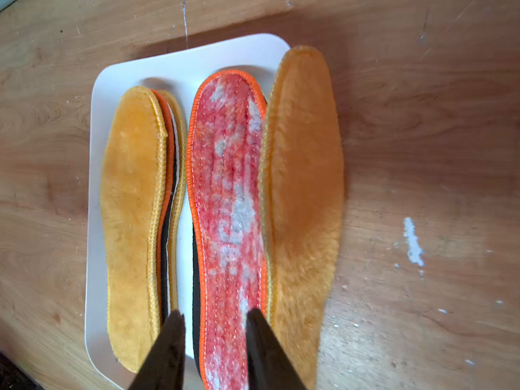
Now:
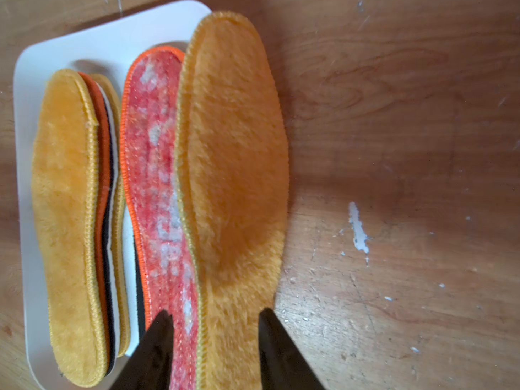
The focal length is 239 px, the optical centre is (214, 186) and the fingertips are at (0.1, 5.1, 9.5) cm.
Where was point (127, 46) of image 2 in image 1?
[196, 68]
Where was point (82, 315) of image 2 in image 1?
[141, 306]
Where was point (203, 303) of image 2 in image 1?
[273, 300]
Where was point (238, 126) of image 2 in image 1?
[309, 145]
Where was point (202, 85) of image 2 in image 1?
[285, 109]
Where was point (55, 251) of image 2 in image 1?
[119, 246]
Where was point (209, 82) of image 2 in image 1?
[291, 107]
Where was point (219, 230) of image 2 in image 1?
[291, 235]
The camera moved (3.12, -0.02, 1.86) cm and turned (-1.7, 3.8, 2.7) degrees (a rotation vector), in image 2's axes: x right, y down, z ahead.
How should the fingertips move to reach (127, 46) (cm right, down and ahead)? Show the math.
Same point in image 1: (196, 68)
Lens distortion: small
Corrected for the turn = (196, 68) rotated by (1.7, -3.8, -2.7) degrees = (174, 59)
Shift in x = 174 - 127 = 47 px
Pixels from centre = 174 - 214 = -40 px
Depth = (focal length * move right - pixels from centre * move ahead) / shift = (239 * 3.12 - (-40) * 1.86) / 47 = (745.68 - (-74.4)) / 47 = 820.08 / 47 = 17.4 cm
Right of the camera ≈ -6.3 cm
Down from the camera ≈ -9.5 cm
From the fingertips = (right, down, depth) - fingertips = (-6.3, -9.5, 17.4) - (0.1, 5.1, 9.5) = (-6.4, -14.6, 7.9) cm
Would the fingertips close on that exact spot? no
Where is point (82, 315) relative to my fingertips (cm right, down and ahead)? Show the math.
Same point in image 1: (141, 306)
Lens distortion: small
Corrected for the turn = (141, 306) rotated by (1.7, -3.8, -2.7) degrees = (130, 303)
Shift in x = 130 - 82 = 48 px
Pixels from centre = 130 - 214 = -84 px
Depth = (focal length * move right - pixels from centre * move ahead) / shift = (239 * 3.12 - (-84) * 1.86) / 48 = (745.68 - (-156.24)) / 48 = 901.92 / 48 = 18.8 cm
Right of the camera ≈ -10.4 cm
Down from the camera ≈ 9.5 cm
From the fingertips = (right, down, depth) - fingertips = (-10.4, 9.5, 18.8) - (0.1, 5.1, 9.5) = (-10.5, 4.4, 9.3) cm
Would the fingertips close on that exact spot? no
